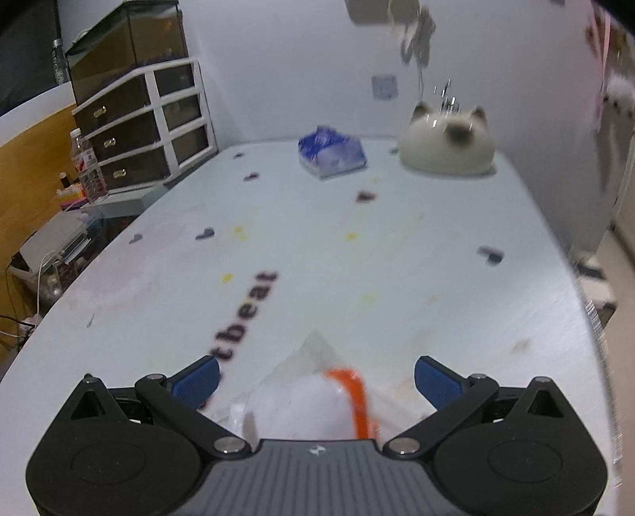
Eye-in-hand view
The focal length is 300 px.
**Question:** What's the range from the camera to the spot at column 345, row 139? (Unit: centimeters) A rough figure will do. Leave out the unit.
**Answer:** 45

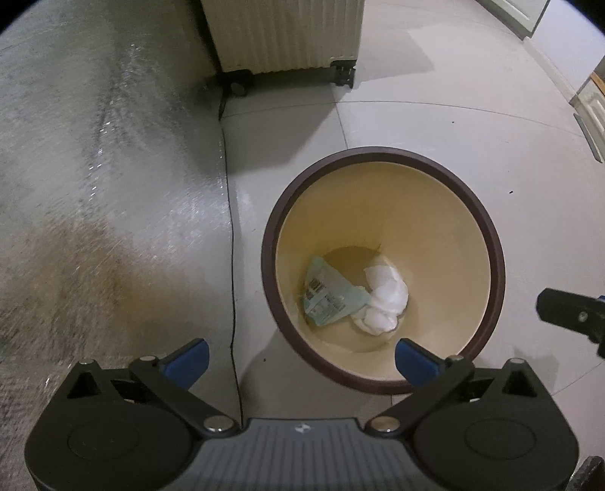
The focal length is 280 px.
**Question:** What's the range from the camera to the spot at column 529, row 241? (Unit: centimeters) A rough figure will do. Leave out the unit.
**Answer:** 50

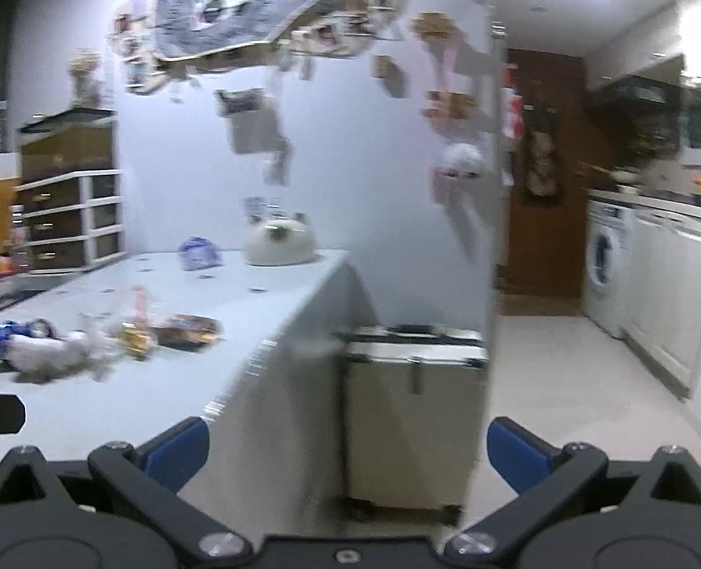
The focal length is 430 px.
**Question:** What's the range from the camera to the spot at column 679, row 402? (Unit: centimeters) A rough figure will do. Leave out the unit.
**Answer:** 156

